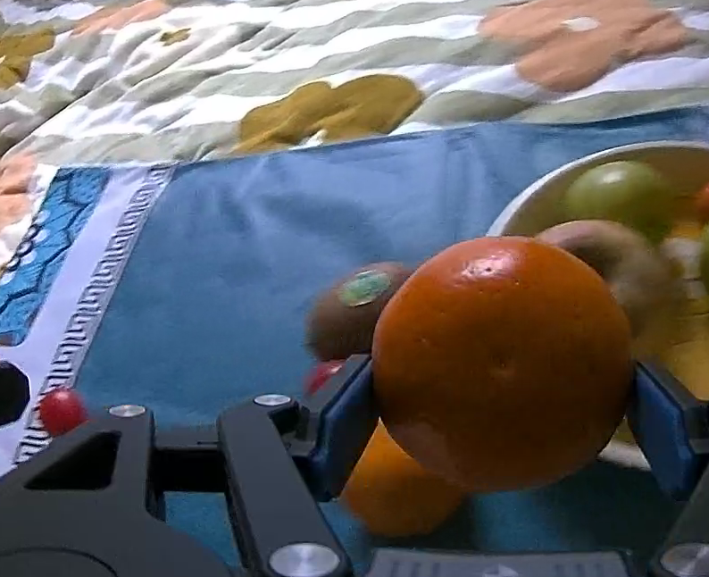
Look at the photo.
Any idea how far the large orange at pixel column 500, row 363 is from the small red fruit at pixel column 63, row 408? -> 31.3 cm
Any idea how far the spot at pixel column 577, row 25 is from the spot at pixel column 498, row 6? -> 14.3 cm
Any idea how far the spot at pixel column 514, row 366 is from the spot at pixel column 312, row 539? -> 6.1 cm
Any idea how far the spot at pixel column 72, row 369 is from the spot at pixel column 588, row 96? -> 65.8 cm
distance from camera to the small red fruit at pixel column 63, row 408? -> 35.4 cm
